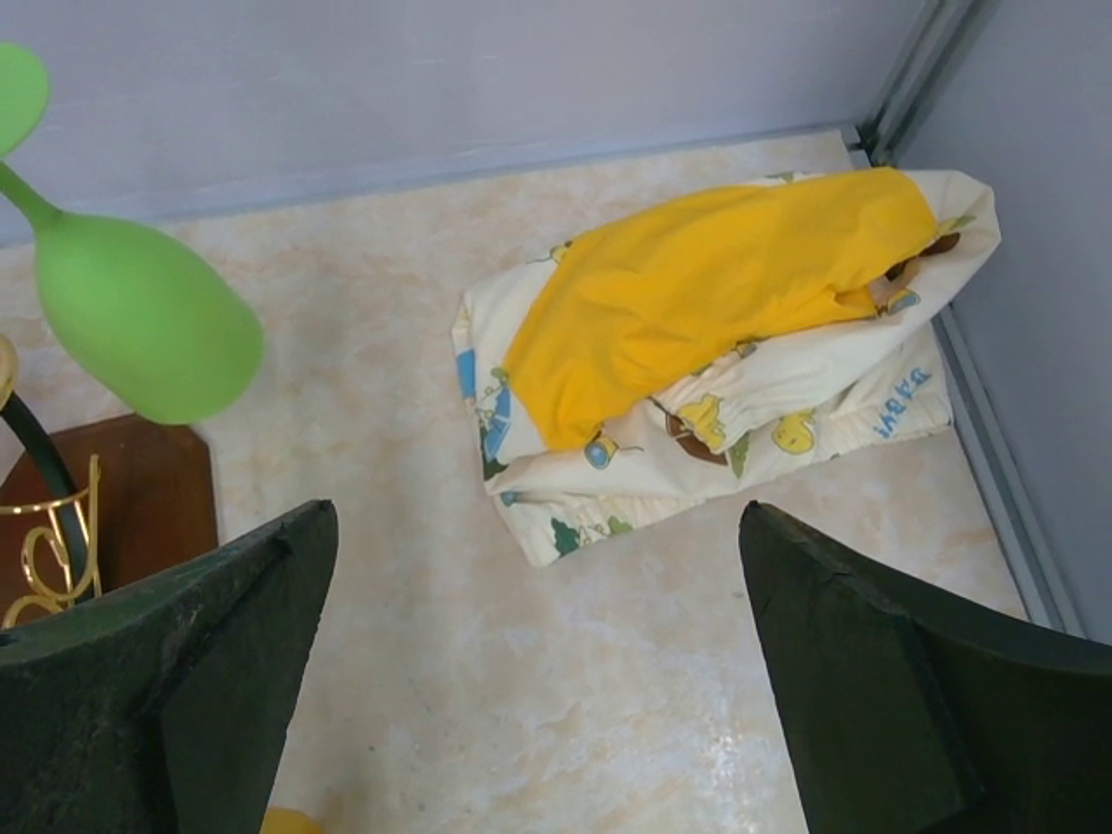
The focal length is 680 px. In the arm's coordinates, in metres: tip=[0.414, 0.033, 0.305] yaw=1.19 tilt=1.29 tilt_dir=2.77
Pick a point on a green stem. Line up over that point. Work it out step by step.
Green stem: at (37, 209)
Where the gripper would land: (561, 648)
Offset right in the picture ≈ -0.207 m
Offset up in the picture ≈ 0.146 m
Picture right, in the arm's axes = (cos(yaw), sin(yaw)) = (cos(1.19), sin(1.19)) = (0.372, 0.928)
Picture up, in the arm's axes = (-sin(yaw), cos(yaw)) = (-0.928, 0.372)
Move = offset right × picture right + offset up × picture up = -0.207 × (0.372, 0.928) + 0.146 × (-0.928, 0.372) = (-0.212, -0.138) m
New position = tip + move = (0.414, 0.033) + (-0.212, -0.138) = (0.202, -0.105) m
Distance to move = √((-0.212)² + (-0.138)²) = 0.253 m
Lined up before moving (within 0.02 m)? 0.253 ≥ 0.02, so no
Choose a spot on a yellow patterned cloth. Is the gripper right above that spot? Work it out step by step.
Yellow patterned cloth: at (657, 291)
Where the gripper would land: (561, 648)
Offset right in the picture ≈ 0.063 m
Offset up in the picture ≈ 0.212 m
Picture right, in the arm's axes = (cos(yaw), sin(yaw)) = (cos(1.19), sin(1.19)) = (0.372, 0.928)
Picture up, in the arm's axes = (-sin(yaw), cos(yaw)) = (-0.928, 0.372)
Move = offset right × picture right + offset up × picture up = 0.063 × (0.372, 0.928) + 0.212 × (-0.928, 0.372) = (-0.173, 0.137) m
New position = tip + move = (0.414, 0.033) + (-0.173, 0.137) = (0.241, 0.170) m
Distance to move = √((-0.173)² + 0.137²) = 0.221 m
Lined up (within 0.02 m)? 0.221 ≥ 0.02, so no
